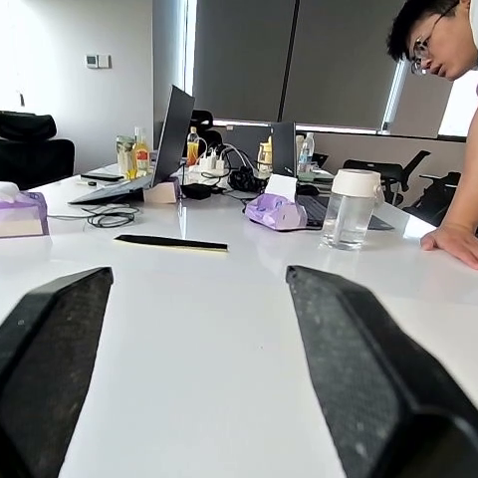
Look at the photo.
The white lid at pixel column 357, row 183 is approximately 49 mm in width.
